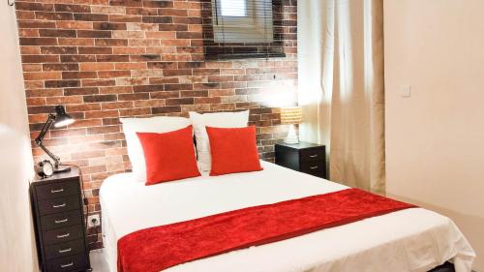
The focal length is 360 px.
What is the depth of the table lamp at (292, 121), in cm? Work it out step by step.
Edges: (290, 107), (293, 144)
Physical span ≈ 37.2 cm
Span in pixels = √((293 - 290)² + (144 - 107)²) = 37 px
Depth = focal length × physical span / span in pixels = 360 × 37.2 / 37 = 361.9 cm
